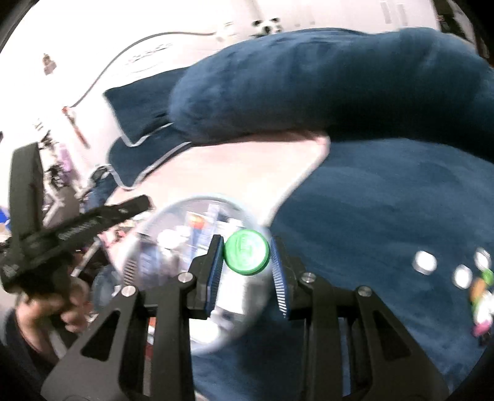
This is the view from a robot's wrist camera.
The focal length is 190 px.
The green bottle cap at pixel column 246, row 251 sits 11.5 cm from the camera.
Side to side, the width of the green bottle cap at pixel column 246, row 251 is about 2.9 cm.
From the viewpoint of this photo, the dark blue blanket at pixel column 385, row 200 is 27.5 cm away.
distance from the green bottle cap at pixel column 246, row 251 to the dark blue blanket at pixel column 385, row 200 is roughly 30.3 cm
